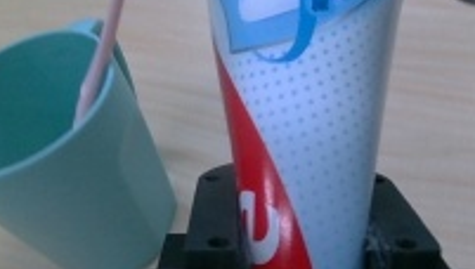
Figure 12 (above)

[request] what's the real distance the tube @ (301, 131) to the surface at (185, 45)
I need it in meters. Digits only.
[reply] 0.317
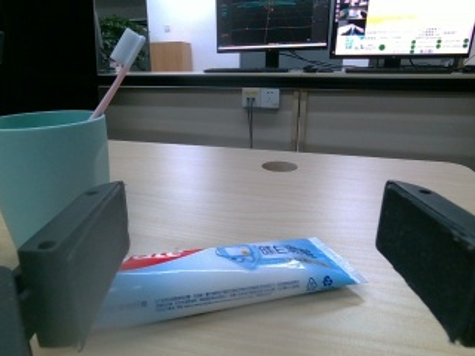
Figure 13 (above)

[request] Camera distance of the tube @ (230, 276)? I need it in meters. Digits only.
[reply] 0.183
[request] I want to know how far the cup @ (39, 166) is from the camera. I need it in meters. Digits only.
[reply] 0.201
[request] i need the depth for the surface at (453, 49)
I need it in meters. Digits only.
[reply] 1.419
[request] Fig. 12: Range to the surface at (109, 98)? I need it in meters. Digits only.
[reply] 0.201
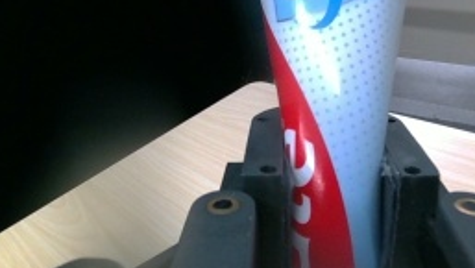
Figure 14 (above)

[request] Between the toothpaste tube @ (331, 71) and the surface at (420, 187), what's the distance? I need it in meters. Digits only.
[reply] 0.030
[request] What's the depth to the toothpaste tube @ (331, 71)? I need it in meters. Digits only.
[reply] 0.081
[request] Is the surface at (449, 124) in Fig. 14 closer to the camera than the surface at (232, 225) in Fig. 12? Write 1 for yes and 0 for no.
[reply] 0
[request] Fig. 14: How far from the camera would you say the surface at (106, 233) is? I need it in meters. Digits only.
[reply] 0.447
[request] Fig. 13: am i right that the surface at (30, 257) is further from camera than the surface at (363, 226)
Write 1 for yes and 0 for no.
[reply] 0
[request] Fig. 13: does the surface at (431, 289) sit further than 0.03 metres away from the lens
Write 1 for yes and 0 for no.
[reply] 1
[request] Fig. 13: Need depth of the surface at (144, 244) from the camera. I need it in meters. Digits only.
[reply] 0.258
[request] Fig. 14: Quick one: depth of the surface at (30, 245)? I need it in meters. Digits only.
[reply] 0.465
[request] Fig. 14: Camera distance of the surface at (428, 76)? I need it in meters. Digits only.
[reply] 1.432
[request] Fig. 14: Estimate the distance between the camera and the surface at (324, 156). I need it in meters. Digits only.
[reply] 0.085
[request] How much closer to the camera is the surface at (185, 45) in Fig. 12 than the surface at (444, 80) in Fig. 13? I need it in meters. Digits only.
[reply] 0.574
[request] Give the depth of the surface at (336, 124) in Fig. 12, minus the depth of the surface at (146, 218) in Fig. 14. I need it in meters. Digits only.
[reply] -0.372
